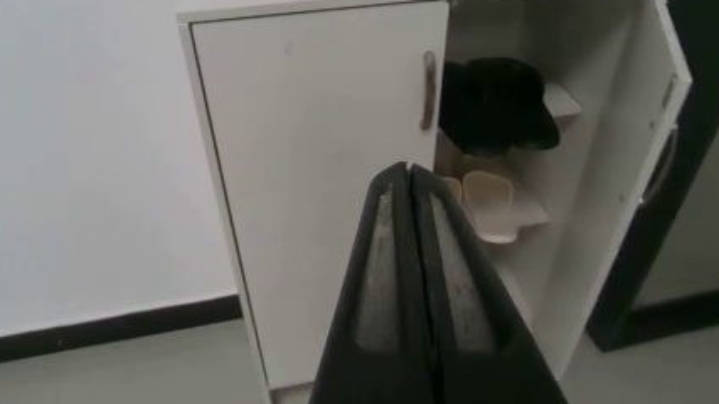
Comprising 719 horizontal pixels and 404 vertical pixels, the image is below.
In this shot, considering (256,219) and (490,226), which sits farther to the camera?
(490,226)

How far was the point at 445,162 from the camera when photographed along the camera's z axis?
109.2 cm

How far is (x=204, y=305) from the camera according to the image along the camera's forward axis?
1282 millimetres

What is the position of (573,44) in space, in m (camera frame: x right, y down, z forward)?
(0.336, -0.247, 0.861)

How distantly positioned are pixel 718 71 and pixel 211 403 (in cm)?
112.9

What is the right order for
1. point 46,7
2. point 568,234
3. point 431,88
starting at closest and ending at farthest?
point 431,88 → point 46,7 → point 568,234

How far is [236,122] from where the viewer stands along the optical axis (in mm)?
631

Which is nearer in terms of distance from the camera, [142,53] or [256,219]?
[256,219]

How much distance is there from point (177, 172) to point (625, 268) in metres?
0.902

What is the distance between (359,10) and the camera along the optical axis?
0.587 meters

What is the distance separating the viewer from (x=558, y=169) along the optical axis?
957 mm

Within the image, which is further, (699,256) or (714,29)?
(699,256)

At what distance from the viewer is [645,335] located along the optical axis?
1.260 meters

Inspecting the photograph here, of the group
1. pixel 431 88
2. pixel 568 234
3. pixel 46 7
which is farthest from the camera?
pixel 568 234

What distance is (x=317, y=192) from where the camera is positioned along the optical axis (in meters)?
0.732

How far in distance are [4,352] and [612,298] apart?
4.399 ft

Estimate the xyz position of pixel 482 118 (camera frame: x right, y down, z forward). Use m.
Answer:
(0.179, -0.121, 0.802)

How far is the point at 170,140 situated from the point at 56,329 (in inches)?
22.08

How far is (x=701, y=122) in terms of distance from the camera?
2.853 feet

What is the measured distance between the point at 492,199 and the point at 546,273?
0.603ft

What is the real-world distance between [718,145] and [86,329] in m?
1.301

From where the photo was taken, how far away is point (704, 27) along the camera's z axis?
838 mm

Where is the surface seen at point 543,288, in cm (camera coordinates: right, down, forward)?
(36.3, 17.2, 108.4)
